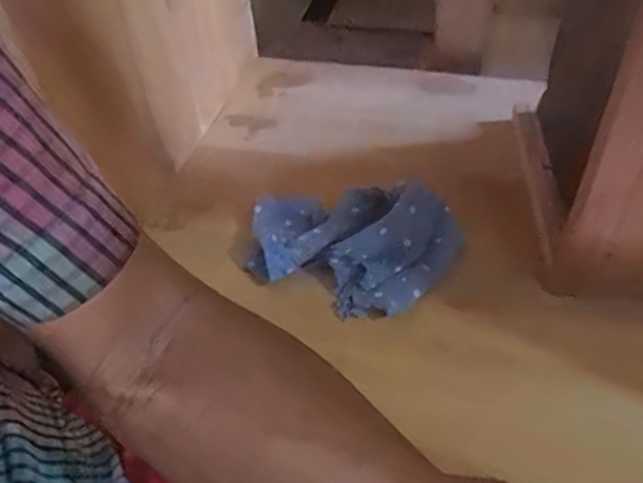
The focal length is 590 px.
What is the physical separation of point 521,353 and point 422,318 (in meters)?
0.085

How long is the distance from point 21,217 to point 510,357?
14.79 inches

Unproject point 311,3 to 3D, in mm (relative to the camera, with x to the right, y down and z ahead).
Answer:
(-30, -726, 1803)

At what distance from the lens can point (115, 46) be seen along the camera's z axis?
20.27 inches

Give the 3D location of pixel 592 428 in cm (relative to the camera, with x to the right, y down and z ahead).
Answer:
(19.4, 13.3, 41.2)

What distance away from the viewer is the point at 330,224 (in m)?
0.549

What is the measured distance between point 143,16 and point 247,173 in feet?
0.577

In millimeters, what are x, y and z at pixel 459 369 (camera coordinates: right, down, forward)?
(111, 103, 466)

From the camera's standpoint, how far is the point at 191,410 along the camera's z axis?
0.222m

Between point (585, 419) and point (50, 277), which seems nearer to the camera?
point (50, 277)

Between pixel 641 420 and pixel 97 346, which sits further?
pixel 641 420

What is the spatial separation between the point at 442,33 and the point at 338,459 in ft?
3.016

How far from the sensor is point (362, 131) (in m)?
0.709

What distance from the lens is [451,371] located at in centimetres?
46.7

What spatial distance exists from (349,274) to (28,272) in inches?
13.33

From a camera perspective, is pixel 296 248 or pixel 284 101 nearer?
pixel 296 248

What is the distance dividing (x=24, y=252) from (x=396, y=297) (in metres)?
0.345

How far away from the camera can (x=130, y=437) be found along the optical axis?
9.14 inches

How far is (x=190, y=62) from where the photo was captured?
64.1 cm

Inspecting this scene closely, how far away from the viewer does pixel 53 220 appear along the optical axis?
0.644ft

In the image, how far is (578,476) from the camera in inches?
15.53

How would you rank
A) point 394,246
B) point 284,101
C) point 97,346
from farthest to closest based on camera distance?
1. point 284,101
2. point 394,246
3. point 97,346

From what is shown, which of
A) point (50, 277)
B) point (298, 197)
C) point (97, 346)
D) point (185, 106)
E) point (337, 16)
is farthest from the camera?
point (337, 16)
